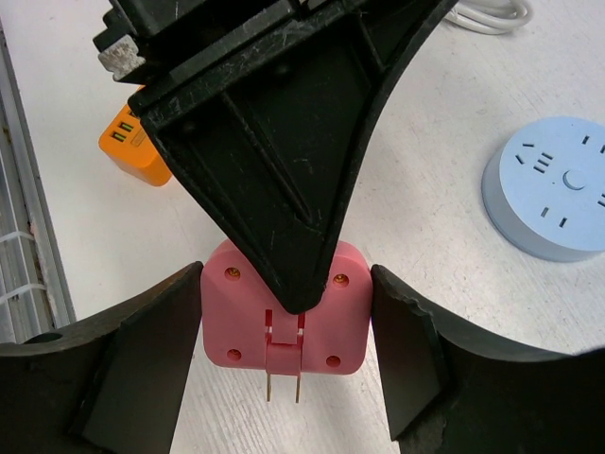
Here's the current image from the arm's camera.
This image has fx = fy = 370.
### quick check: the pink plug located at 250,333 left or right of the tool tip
left

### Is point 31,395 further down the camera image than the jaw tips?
yes

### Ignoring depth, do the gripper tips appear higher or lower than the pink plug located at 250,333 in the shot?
higher

